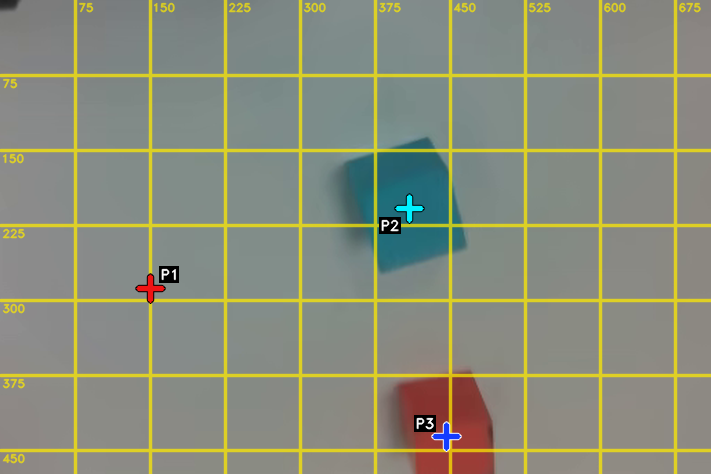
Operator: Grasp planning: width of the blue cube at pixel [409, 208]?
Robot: 1.5 inches
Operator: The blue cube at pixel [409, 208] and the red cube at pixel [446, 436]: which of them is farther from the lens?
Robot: The red cube
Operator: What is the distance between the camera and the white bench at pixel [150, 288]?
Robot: 15.3 inches
